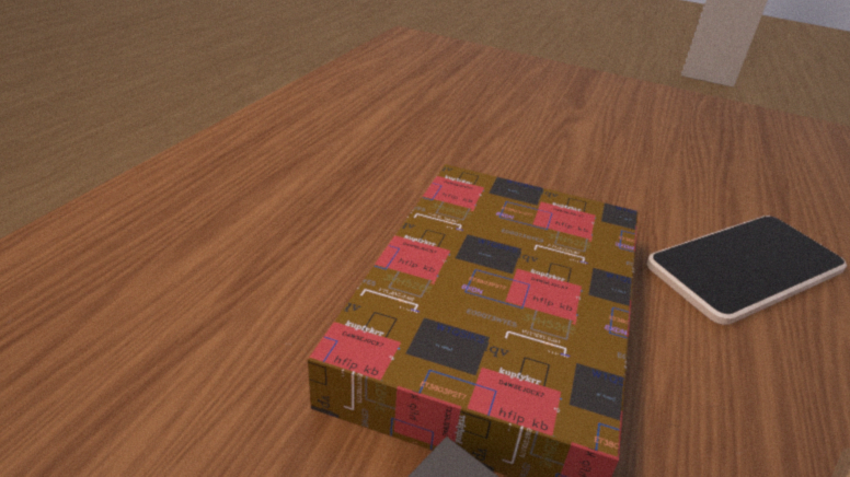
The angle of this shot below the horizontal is 37°.
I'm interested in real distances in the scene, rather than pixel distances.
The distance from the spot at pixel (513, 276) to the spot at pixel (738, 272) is 17.3 cm.
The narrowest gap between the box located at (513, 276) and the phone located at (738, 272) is 1.6 cm.
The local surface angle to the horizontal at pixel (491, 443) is 90°.
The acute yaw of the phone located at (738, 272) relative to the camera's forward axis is 60°.
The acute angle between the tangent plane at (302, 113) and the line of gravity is 90°.
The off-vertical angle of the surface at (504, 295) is 90°.
